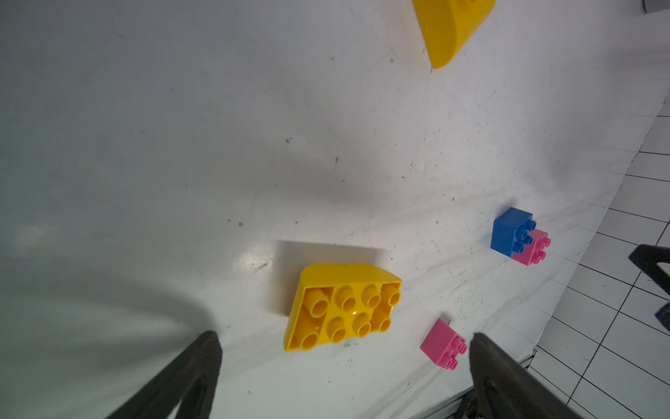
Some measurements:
Which way, left or right, would the yellow lego brick near (345, 300) travel in the picture if someone kicked it straight away from the blue brick near (510, 239)? -> left
If the arm is centered on the yellow lego brick near (345, 300) and needs to be centered on the blue brick near (510, 239), does it move left or right in the camera view? -> right
